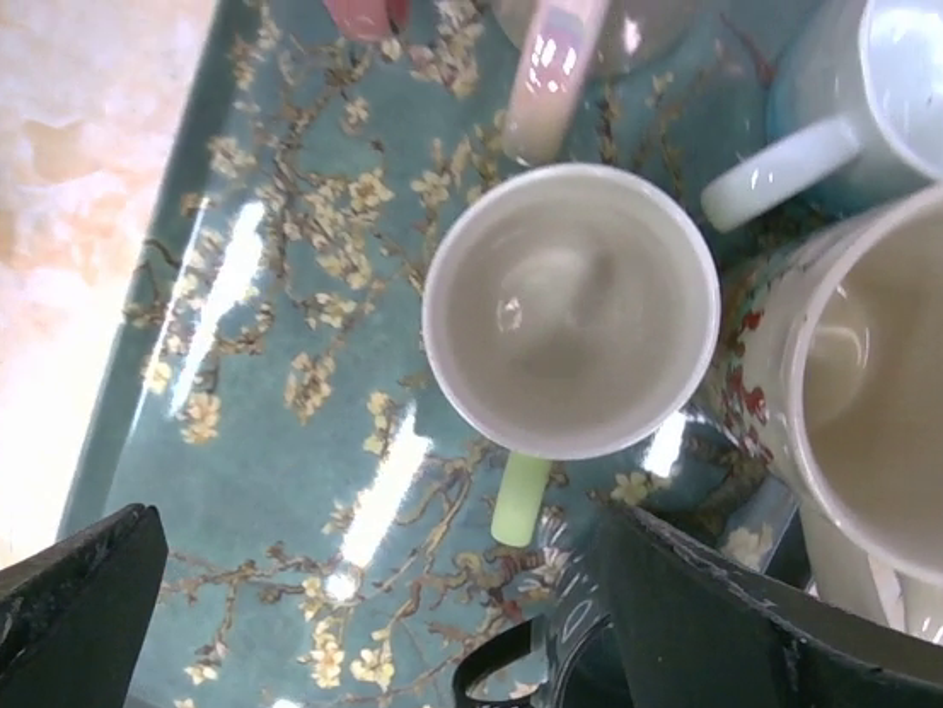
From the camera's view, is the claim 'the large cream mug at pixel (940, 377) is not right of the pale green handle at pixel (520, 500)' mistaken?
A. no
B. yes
B
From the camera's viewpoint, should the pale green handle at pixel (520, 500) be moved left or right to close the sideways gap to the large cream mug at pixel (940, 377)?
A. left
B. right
B
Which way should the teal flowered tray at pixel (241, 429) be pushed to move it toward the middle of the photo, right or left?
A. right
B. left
A
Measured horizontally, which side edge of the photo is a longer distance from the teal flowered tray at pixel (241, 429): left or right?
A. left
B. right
B
